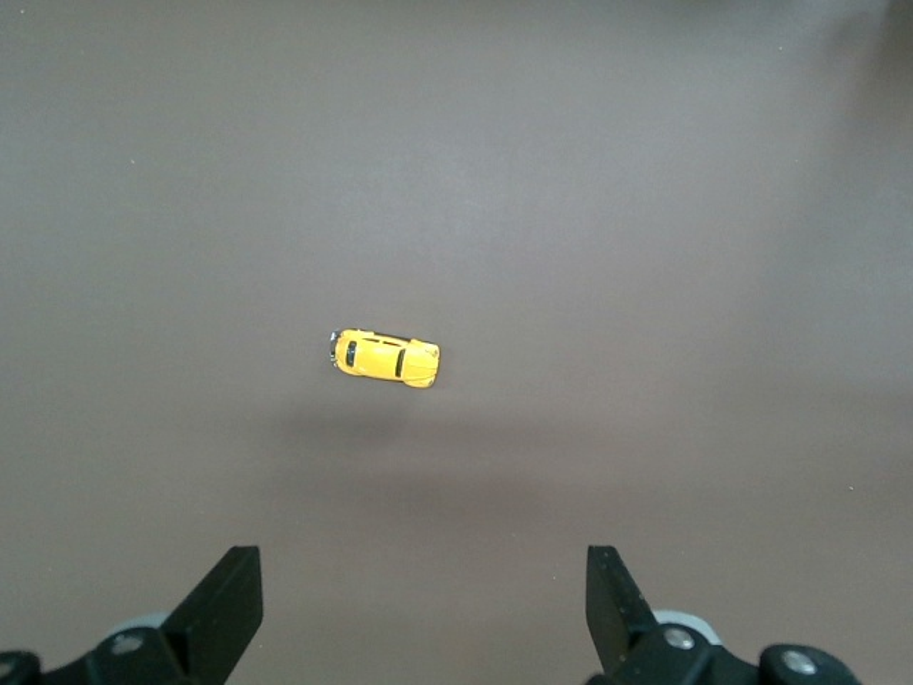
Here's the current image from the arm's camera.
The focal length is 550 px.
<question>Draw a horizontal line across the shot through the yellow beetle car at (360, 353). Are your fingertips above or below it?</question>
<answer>below</answer>
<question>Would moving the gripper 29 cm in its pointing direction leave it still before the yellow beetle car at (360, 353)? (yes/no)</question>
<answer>yes</answer>
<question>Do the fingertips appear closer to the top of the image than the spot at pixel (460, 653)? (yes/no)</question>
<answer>yes</answer>
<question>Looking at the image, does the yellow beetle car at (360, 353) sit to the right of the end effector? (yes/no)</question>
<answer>no</answer>
